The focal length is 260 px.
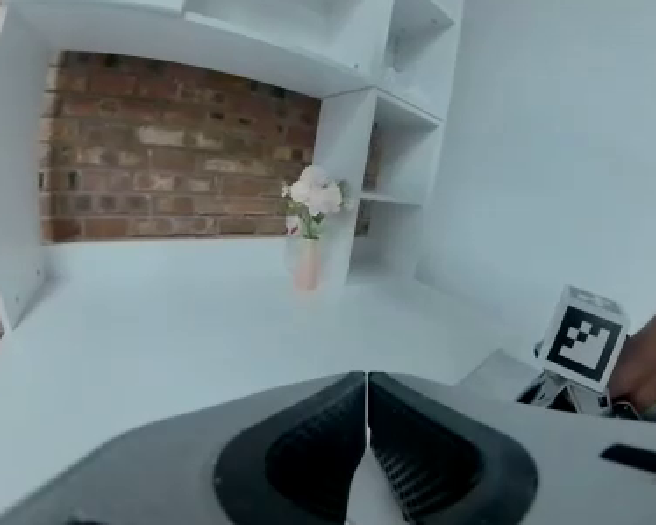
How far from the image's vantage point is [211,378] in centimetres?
35.7

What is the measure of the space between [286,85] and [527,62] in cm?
86.3

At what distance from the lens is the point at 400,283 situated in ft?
2.588

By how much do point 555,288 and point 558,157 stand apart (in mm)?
441

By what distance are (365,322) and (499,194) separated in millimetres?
710

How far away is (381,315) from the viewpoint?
59.6 centimetres

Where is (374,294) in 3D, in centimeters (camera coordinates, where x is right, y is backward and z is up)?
(12.3, -69.9, -8.6)

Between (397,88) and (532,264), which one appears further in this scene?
(532,264)

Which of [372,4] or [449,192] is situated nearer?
[372,4]

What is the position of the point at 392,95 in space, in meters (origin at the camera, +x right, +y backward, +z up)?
(0.144, -0.546, 0.396)

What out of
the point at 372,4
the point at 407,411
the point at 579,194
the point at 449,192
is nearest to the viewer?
the point at 407,411

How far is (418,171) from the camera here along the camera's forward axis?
0.750 m

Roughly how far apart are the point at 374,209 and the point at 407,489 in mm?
913

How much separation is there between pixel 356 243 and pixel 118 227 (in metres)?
0.735

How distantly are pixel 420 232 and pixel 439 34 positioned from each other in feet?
2.090

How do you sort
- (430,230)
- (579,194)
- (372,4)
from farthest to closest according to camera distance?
(430,230) → (579,194) → (372,4)

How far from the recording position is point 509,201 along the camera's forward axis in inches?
31.35

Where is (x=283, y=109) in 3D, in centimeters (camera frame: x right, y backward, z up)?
(-14.2, -72.1, 45.2)

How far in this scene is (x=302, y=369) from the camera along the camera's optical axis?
0.404 metres

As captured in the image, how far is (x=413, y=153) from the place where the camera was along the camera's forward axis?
0.759m

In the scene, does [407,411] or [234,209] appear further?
[234,209]

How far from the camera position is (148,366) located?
350mm

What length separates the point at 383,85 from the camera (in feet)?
1.705
